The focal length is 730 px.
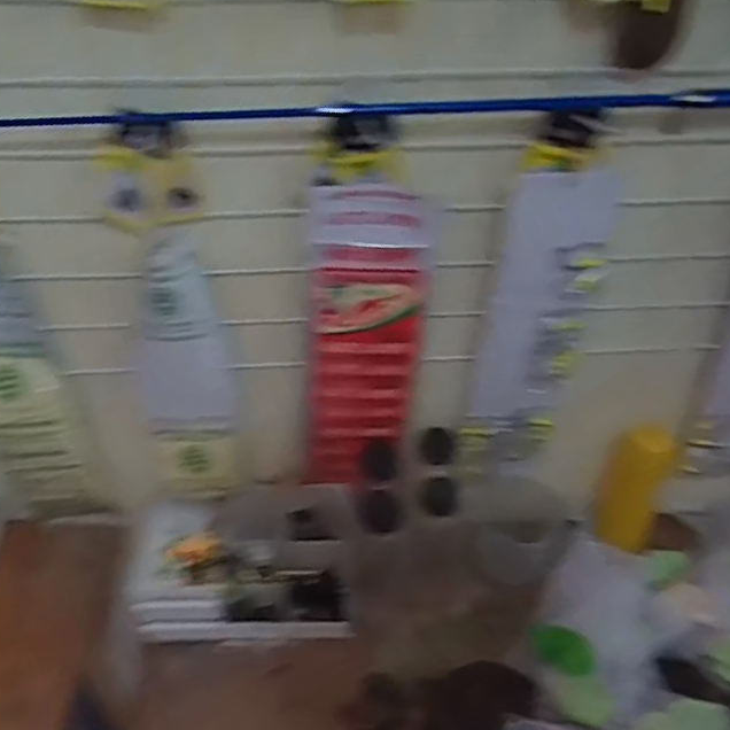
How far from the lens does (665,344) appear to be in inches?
29.13

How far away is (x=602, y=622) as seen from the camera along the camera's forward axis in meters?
0.841

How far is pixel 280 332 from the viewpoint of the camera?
2.558 ft

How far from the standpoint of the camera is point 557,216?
64.2 centimetres

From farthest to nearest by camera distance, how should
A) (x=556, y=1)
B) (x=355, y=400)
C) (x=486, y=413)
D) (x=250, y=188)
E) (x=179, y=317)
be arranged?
(x=486, y=413) → (x=355, y=400) → (x=179, y=317) → (x=250, y=188) → (x=556, y=1)

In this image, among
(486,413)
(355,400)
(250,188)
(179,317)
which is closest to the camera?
(250,188)

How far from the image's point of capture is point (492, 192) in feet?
2.063

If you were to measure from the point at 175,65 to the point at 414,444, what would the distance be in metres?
0.458

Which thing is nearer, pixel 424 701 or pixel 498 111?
pixel 498 111

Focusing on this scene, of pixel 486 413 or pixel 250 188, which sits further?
pixel 486 413

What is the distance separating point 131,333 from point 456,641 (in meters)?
0.504

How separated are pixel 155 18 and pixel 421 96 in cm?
21.5

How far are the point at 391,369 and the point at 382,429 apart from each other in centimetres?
9.6

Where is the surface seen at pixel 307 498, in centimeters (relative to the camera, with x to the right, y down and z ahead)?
(-6.7, 15.3, 83.7)

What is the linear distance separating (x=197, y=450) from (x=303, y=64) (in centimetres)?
41.3

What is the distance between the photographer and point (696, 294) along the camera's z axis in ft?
2.378

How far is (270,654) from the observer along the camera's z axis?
81.5 centimetres

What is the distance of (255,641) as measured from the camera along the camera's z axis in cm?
82.4

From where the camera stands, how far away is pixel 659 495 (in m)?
0.896

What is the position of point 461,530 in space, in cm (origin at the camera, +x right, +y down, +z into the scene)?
(11.0, 18.8, 83.1)

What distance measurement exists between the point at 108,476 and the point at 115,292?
214 millimetres

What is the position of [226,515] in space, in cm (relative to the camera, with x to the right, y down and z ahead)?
(-16.2, 17.7, 85.4)

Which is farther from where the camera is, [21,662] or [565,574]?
[565,574]
